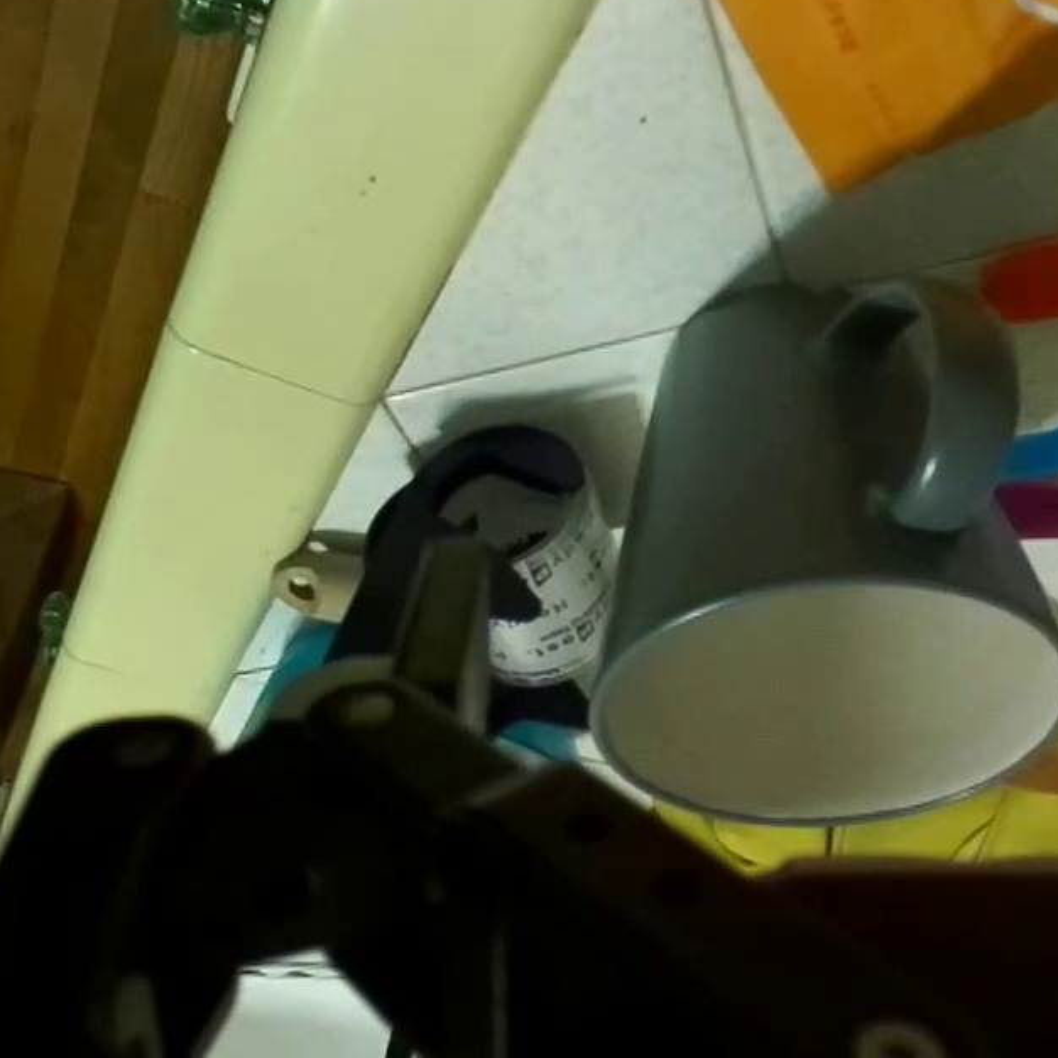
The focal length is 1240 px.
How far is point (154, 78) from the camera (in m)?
1.30
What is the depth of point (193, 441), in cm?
32.9
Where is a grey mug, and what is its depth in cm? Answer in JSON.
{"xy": [741, 501], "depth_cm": 24.0}
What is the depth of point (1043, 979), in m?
0.09
